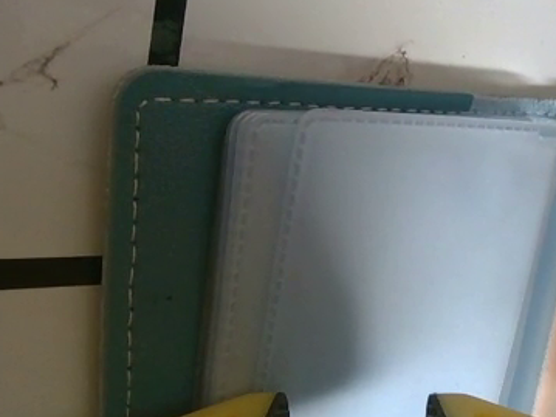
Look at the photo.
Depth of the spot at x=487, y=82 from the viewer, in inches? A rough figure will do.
4 in

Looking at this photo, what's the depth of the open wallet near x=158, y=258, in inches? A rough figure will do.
3 in

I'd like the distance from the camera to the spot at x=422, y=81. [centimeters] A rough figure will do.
10 cm

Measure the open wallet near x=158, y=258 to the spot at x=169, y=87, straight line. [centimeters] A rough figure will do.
2 cm

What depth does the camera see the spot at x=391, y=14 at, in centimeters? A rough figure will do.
9 cm

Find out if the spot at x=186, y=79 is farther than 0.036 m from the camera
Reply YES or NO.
YES

